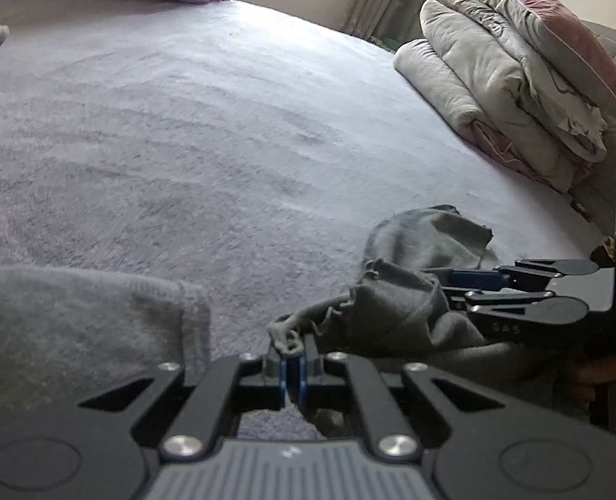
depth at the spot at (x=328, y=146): 47.4 centimeters
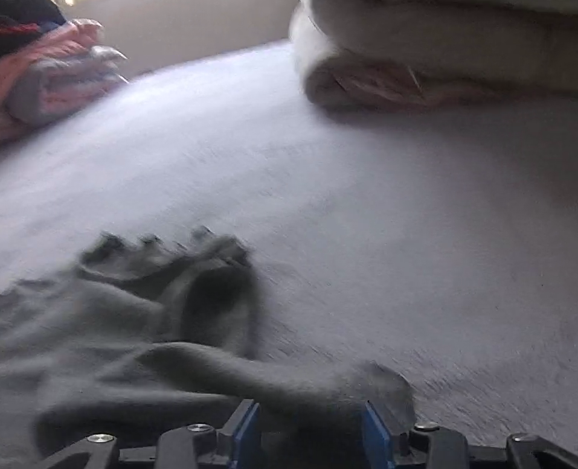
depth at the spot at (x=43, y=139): 101.5 centimeters
